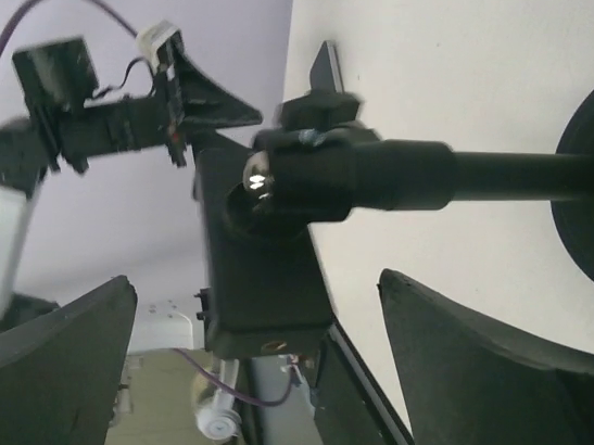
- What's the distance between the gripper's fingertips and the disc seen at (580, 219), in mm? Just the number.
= 160
